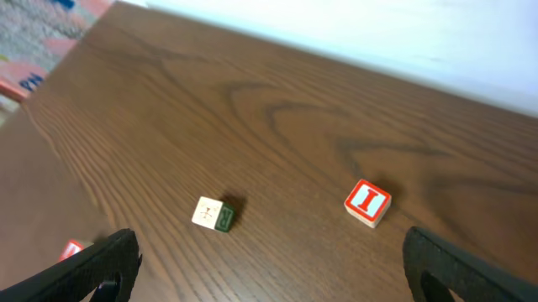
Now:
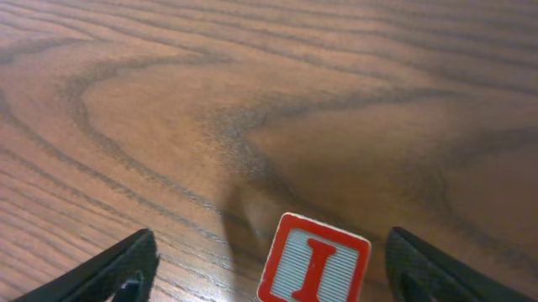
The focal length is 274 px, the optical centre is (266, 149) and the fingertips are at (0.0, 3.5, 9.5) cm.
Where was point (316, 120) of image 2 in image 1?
[385, 152]
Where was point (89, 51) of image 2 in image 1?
[279, 93]
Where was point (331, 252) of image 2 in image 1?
[376, 194]
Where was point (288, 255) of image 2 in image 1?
[360, 192]
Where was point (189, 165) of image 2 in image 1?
[320, 158]
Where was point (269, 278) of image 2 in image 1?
[350, 198]
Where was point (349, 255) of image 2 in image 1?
[382, 197]
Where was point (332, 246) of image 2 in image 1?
[376, 193]
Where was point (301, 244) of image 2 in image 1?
[365, 190]
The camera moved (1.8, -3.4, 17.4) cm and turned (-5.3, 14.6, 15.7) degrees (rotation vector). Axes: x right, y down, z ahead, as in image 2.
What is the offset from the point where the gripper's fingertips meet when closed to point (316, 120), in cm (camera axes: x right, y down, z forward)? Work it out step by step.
In image 1: (385, 152)
Lens distortion: small, but the point shifts too little to triangulate reliably
Estimated depth: about 13.1 cm
Right of the camera = (x - centre x) * depth / focal length = (316 - 266) * 13.1 / 274 = 2.4 cm
Down from the camera = (y - centre y) * depth / focal length = (120 - 149) * 13.1 / 274 = -1.4 cm
From the fingertips = (right, down, depth) - fingertips = (2.4, -1.4, 13.1) - (0.0, 3.5, 9.5) = (2.4, -4.9, 3.6) cm
If I closed now, would that point be between the fingertips? no
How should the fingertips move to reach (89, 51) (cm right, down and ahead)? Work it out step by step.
In image 1: (279, 93)
Lens distortion: small
Corrected for the turn = (279, 93) rotated by (5.3, -14.6, -15.7) degrees = (188, 73)
Disparity in x = 188 - 89 = 99 px
Pixels from centre = 188 - 266 = -78 px
Depth = (focal length * move right - pixels from centre * move ahead) / disparity = (274 * 1.8 - (-78) * 17.4) / 99 = (493.2 - (-1357.2)) / 99 = 1850.4 / 99 = 18.7 cm
Right of the camera: about -12.2 cm
Down from the camera: about -6.8 cm
From the fingertips = (right, down, depth) - fingertips = (-12.2, -6.8, 18.7) - (0.0, 3.5, 9.5) = (-12.2, -10.3, 9.2) cm
If I closed now, would that point be between the fingertips? no
